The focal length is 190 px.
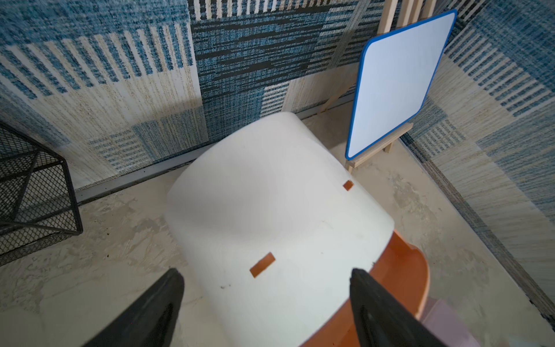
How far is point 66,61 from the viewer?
225mm

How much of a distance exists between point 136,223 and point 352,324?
378mm

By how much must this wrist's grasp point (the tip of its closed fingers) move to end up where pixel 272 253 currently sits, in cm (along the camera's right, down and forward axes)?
(0.3, 1.2, 5.7)

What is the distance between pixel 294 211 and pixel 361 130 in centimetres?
29.2

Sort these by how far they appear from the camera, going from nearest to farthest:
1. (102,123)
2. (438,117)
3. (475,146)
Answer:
1. (102,123)
2. (475,146)
3. (438,117)

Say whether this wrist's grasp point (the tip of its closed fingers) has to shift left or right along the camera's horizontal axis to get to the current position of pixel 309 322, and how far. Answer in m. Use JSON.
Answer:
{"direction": "right", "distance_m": 0.029}

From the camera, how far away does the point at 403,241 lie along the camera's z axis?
0.709ft

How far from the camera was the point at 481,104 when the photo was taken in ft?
1.472

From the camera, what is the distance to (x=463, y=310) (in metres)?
0.408

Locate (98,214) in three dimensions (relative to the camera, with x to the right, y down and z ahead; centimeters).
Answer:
(-31.6, 8.1, 36.0)

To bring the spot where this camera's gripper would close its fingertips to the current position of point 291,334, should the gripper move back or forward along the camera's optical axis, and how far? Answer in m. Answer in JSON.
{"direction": "forward", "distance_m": 0.041}

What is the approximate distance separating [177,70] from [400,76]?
1.336ft

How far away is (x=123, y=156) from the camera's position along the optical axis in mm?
377

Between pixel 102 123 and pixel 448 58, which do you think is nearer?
pixel 102 123

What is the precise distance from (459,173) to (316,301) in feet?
2.085

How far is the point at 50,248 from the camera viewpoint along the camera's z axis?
32.6cm

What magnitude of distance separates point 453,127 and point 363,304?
2.092 ft

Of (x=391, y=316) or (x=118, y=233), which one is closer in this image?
(x=391, y=316)

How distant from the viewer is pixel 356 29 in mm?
426

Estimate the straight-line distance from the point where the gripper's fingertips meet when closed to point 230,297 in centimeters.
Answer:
7.9

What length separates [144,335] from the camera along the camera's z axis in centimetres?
6.7

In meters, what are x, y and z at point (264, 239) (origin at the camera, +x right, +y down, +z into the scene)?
(-0.003, 0.054, 0.157)

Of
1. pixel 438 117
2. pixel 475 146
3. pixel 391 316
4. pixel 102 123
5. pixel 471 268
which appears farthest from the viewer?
pixel 438 117

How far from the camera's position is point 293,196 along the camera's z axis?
171 millimetres

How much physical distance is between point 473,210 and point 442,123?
24.1 cm

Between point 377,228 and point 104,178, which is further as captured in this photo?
point 104,178

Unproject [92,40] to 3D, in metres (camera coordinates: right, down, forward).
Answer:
(-0.202, -0.138, 0.221)
